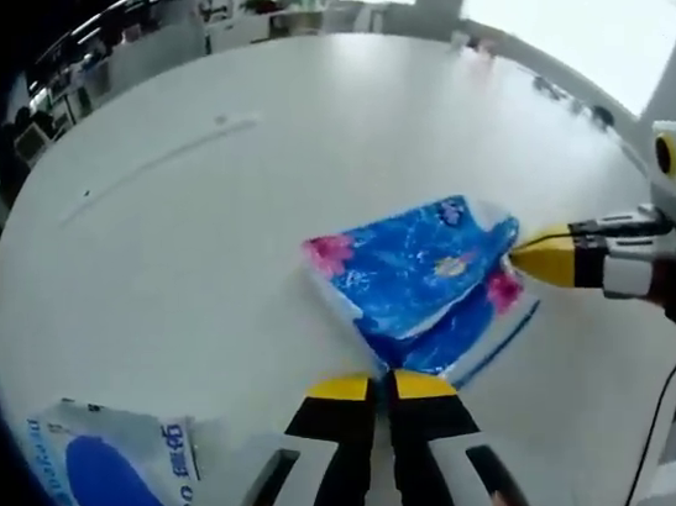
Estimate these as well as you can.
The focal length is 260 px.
what is distance of the long thin strip near (179, 151) to the camera
Answer: 0.235 meters.
Roughly how much farther back than the blue tissue pack near (428, 280) is the white table near (261, 204)?
Answer: 0.047 meters.
Tell me how far into the scene the point at (176, 146) sits, measured from the camera.
Answer: 0.241 meters.
How far from the long thin strip near (179, 151) is the blue tissue pack near (428, 280)?
Answer: 0.277 meters.
How far does the camera sit from the point at (344, 359)?
Answer: 0.128 meters.
Find how much deeper the point at (321, 95) is than the point at (328, 375) in this image.
Answer: 0.180 meters.
